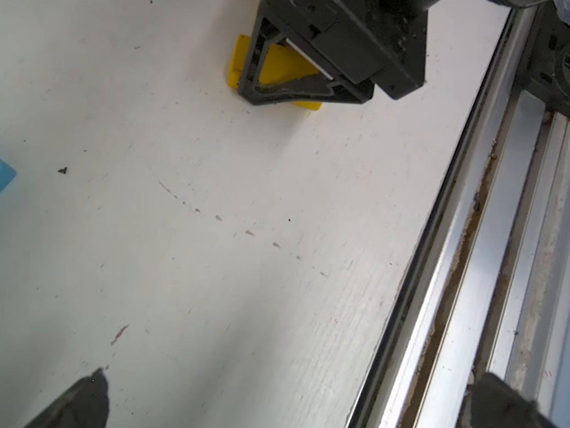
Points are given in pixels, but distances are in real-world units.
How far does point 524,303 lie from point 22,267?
0.905 feet

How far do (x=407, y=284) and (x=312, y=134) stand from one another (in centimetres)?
10.1

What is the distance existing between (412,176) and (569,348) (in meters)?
0.131

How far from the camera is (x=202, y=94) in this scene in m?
0.221

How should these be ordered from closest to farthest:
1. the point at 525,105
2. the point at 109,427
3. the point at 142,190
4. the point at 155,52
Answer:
the point at 109,427 → the point at 142,190 → the point at 155,52 → the point at 525,105

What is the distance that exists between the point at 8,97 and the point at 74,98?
32 millimetres

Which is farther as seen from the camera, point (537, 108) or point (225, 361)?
point (537, 108)

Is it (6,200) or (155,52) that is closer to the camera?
(6,200)

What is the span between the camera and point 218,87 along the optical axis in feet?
0.736

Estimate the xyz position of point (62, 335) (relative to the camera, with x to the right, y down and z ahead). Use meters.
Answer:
(-0.103, 0.052, 0.179)

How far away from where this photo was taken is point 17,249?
183 mm

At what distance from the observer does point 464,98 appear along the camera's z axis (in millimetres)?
261

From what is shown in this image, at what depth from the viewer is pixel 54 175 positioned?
0.194 m

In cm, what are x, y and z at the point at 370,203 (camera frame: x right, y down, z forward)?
(5.2, -0.7, 22.6)

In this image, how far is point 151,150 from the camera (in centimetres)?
20.7

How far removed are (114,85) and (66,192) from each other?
0.207 feet

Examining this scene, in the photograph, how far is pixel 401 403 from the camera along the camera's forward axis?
0.663 ft

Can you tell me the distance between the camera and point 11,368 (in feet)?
0.563

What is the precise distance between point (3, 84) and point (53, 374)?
0.144 m

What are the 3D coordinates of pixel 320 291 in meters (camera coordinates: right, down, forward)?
(0.020, 0.039, 0.207)

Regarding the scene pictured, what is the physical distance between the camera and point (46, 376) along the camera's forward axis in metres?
0.174

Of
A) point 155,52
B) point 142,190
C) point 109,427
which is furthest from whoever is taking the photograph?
point 155,52

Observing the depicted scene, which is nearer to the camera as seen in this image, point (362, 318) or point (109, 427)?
point (109, 427)
